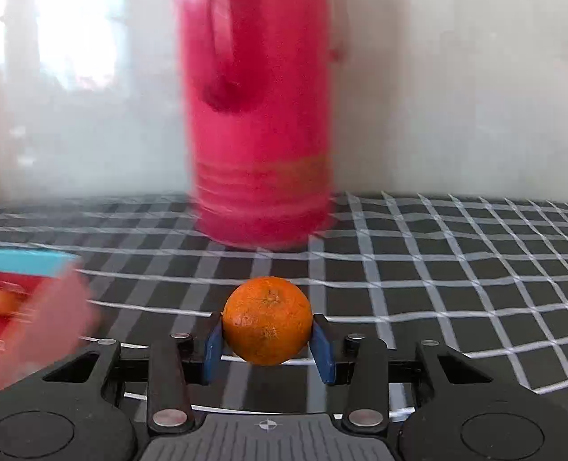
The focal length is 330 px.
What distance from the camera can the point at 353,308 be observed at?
22.3cm

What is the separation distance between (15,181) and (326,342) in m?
0.603

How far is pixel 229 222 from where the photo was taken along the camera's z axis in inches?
11.78

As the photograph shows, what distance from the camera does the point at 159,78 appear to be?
0.371 m

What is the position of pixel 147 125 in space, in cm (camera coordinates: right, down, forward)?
(-17.7, -13.9, 39.9)

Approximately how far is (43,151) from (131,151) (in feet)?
0.560

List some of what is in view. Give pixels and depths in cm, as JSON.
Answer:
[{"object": "orange tangerine", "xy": [267, 320], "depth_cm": 11.0}]

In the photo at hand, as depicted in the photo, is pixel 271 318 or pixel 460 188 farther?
pixel 460 188

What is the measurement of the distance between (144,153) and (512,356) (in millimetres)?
459

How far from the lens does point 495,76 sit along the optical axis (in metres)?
0.340

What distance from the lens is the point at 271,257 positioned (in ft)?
0.919

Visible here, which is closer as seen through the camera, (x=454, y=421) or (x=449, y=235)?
(x=454, y=421)

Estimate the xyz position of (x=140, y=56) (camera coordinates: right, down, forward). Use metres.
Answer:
(-0.180, -0.226, 0.357)

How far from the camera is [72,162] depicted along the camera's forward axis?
42.4 cm

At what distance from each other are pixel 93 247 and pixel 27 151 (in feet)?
0.948

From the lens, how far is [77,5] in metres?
0.318

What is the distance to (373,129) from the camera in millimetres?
389

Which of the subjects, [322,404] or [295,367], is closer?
[322,404]
